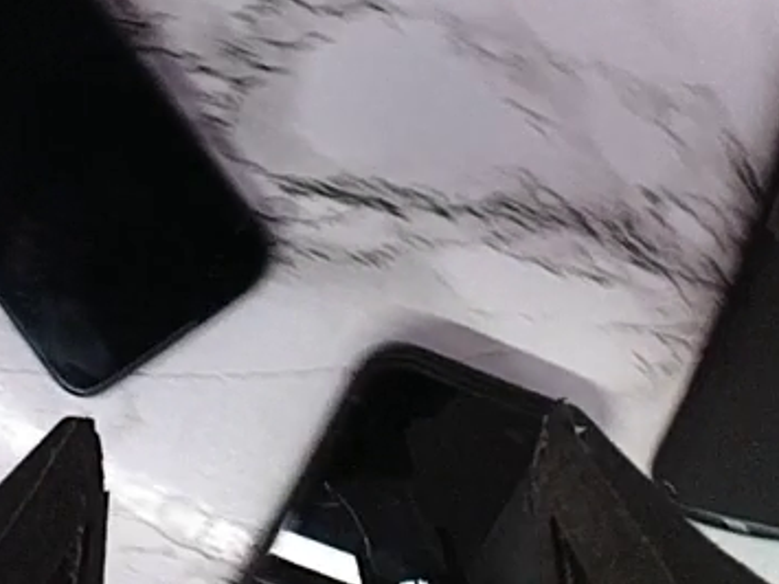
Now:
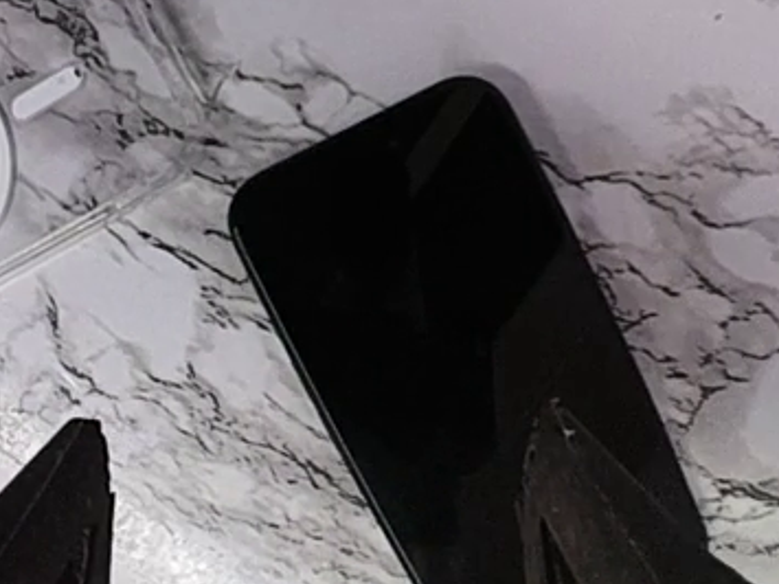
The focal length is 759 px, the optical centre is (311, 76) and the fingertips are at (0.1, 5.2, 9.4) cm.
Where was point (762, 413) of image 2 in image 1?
[315, 105]
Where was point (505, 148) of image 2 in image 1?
out of view
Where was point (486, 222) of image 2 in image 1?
out of view
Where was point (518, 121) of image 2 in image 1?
out of view
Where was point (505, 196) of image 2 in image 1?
out of view
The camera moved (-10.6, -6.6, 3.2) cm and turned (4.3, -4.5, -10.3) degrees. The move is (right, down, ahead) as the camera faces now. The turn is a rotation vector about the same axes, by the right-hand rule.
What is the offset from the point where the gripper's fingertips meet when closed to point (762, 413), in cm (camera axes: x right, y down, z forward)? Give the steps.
In image 1: (315, 105)
Lens distortion: too large to triangulate
Estimated depth ~ 16.1 cm
Right of the camera ~ 11.8 cm
Down from the camera ~ 8.8 cm
From the fingertips = (right, down, depth) - fingertips = (11.8, 8.8, 16.1) - (0.1, 5.2, 9.4) = (11.7, 3.6, 6.7) cm
If I closed now, would that point be between the fingertips? no
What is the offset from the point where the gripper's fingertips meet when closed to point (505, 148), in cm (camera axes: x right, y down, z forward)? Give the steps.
In image 1: out of view, so can't triangulate
Estimated depth ~ 16.9 cm
Right of the camera = (x - centre x) * depth / focal length = (505 - 311) * 16.9 / 759 = 4.3 cm
Down from the camera = (y - centre y) * depth / focal length = (148 - 76) * 16.9 / 759 = 1.6 cm
From the fingertips = (right, down, depth) - fingertips = (4.3, 1.6, 16.9) - (0.1, 5.2, 9.4) = (4.2, -3.6, 7.5) cm
If I closed now, would that point be between the fingertips? no
